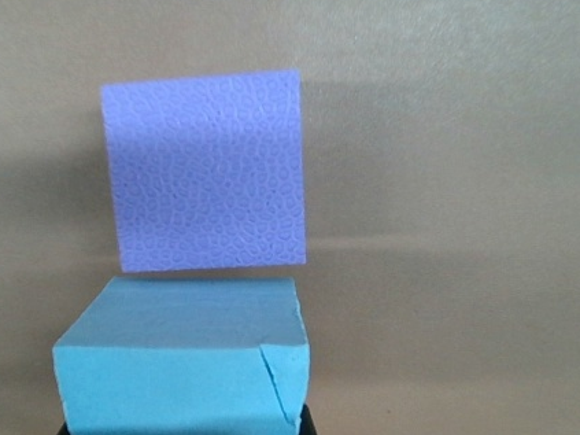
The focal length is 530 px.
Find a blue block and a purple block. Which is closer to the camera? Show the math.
Blue block: at (184, 400), depth: about 12.4 cm
Purple block: at (203, 169), depth: about 15.7 cm
Depths: 12.4 < 15.7
Closer: blue block
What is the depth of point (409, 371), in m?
0.236
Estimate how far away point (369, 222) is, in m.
0.220
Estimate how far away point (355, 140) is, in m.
0.212
